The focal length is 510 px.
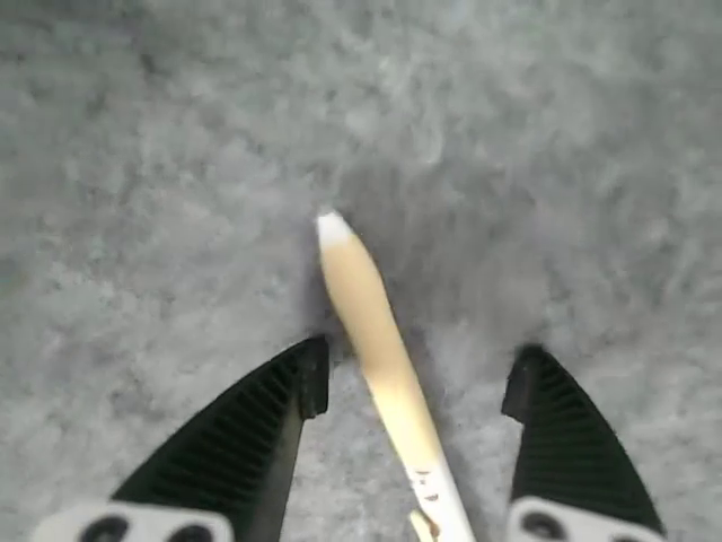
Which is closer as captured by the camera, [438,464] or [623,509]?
[623,509]

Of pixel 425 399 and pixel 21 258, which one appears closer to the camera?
pixel 21 258

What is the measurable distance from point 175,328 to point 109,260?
0.021 meters

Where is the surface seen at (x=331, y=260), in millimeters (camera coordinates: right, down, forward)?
(-9, -2, 107)

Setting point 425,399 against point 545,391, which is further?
point 425,399

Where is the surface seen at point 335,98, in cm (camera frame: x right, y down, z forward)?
(-0.7, -3.2, 9.5)

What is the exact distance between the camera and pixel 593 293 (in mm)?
115

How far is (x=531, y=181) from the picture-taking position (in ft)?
0.337

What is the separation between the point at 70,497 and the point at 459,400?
116 mm

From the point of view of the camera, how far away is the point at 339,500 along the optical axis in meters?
0.149

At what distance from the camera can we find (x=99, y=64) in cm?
9.2

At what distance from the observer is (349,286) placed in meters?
0.109

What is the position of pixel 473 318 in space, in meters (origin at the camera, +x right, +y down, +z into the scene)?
(0.023, 0.011, 0.118)

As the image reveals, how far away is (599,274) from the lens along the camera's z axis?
0.371 feet

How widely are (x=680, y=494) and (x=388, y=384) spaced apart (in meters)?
0.097

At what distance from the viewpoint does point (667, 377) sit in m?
0.127

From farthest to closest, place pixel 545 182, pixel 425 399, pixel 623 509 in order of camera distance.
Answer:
pixel 425 399, pixel 545 182, pixel 623 509

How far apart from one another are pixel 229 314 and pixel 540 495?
7.4cm

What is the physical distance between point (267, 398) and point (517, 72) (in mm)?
80

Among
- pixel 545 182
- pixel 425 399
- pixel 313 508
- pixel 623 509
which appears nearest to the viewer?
pixel 623 509

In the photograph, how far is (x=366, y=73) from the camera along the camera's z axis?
93 millimetres

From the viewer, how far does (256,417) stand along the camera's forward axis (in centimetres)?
10.0
